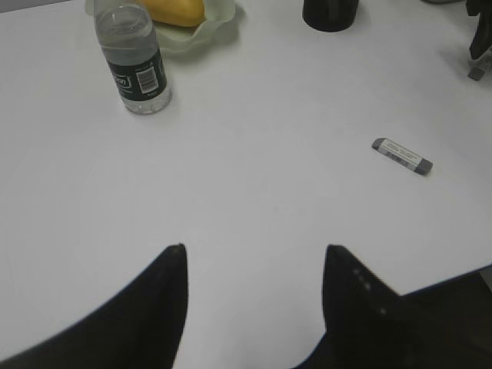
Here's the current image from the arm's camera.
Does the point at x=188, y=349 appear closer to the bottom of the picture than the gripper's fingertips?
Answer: yes
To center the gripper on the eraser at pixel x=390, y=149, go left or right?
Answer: right
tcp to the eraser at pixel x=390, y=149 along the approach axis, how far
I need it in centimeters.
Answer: 30.1 cm
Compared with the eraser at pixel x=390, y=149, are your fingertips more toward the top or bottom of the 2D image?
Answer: bottom
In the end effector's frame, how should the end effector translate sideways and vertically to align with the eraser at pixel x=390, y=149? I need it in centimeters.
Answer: right 15.5 cm, then down 5.6 cm
